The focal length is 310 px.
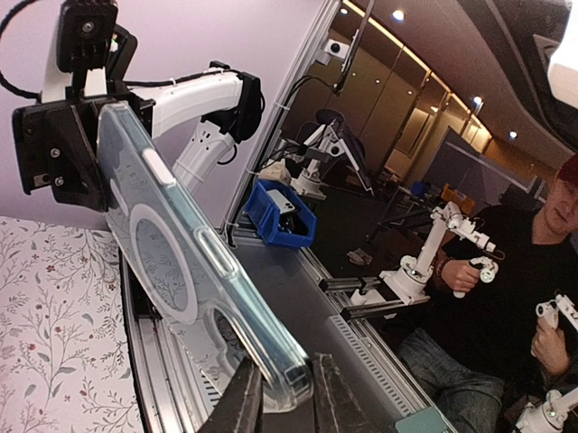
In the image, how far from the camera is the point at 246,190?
2.608 ft

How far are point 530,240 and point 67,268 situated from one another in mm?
1161

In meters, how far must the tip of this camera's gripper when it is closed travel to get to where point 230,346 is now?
0.02

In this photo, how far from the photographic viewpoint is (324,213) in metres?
3.74

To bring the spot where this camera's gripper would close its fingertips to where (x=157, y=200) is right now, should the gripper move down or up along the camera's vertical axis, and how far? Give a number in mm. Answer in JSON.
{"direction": "up", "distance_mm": 56}

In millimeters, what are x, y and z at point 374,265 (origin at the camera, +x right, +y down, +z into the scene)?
(805, 490, 2706)

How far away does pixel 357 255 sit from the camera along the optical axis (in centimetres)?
305.7

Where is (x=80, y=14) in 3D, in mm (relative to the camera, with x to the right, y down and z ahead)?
(-116, -112, 123)

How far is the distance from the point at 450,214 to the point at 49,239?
1.04 metres

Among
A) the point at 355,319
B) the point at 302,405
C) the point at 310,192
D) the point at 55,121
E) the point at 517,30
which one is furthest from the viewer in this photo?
the point at 517,30

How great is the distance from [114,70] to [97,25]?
0.13 meters

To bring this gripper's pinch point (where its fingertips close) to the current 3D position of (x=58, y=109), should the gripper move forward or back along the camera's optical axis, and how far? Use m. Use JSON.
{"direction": "forward", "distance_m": 0.057}

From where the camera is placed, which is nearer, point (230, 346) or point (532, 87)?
point (230, 346)

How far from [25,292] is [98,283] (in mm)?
145

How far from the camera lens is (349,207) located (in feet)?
14.50

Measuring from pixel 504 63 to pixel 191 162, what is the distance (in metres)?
3.88

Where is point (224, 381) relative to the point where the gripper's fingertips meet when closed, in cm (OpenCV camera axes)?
(-2.4, 1.4, 1.2)

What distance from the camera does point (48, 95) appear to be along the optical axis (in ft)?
0.52

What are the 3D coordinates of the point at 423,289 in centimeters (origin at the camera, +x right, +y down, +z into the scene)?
(45.4, 25.6, 93.1)

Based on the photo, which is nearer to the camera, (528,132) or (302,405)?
(302,405)

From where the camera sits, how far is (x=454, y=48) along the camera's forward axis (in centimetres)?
307.6

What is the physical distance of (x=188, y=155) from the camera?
1.611ft

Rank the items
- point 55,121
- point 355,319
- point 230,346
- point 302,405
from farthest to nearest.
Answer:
point 355,319, point 302,405, point 55,121, point 230,346

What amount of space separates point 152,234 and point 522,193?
11.046 feet

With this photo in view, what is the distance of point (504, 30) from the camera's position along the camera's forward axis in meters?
2.17

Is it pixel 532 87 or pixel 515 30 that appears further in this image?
pixel 532 87

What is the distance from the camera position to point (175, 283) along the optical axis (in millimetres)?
108
